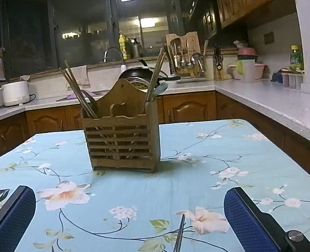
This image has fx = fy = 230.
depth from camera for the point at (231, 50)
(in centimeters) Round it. about 190 cm
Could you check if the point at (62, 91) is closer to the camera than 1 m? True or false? false
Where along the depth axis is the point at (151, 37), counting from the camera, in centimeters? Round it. about 205 cm
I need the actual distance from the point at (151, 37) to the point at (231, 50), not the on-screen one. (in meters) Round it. about 0.76 m
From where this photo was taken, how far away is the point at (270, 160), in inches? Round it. about 17 in
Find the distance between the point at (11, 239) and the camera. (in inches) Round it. about 3 in
